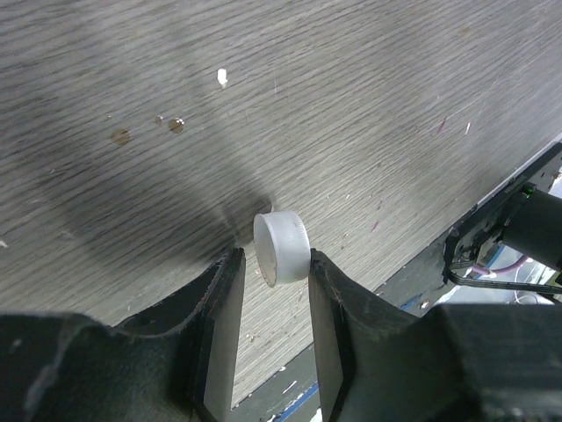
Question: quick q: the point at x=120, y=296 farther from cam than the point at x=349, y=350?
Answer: yes

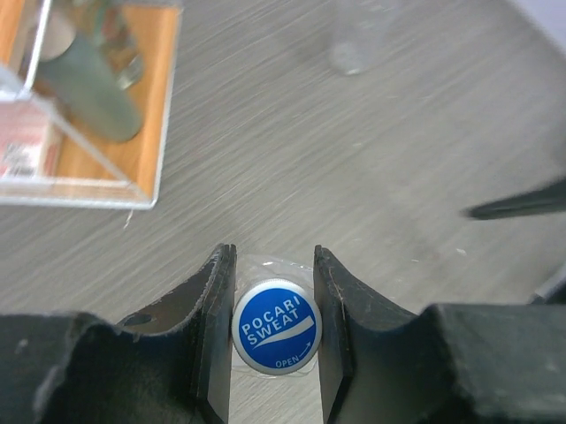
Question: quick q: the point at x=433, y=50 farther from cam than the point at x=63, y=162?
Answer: yes

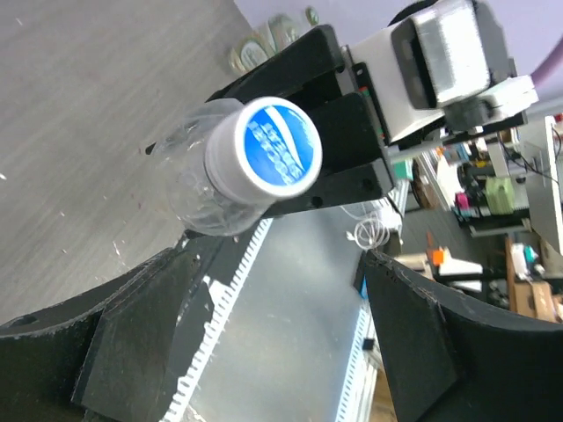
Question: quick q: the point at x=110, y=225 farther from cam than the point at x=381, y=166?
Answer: yes

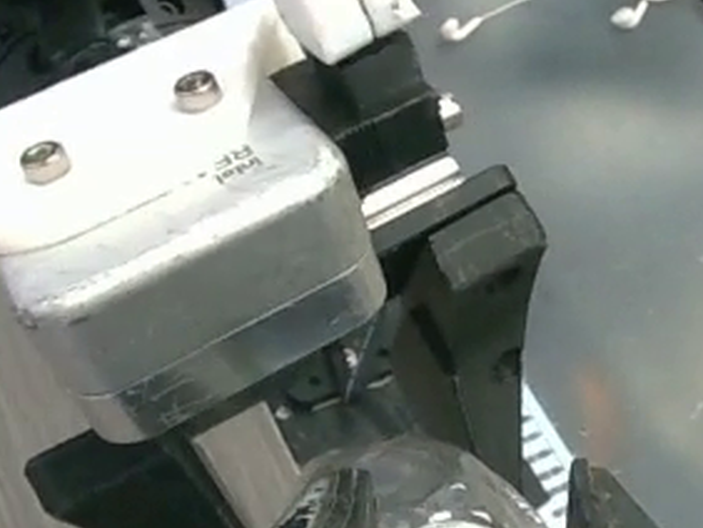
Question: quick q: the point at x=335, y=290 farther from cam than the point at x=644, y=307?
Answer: no

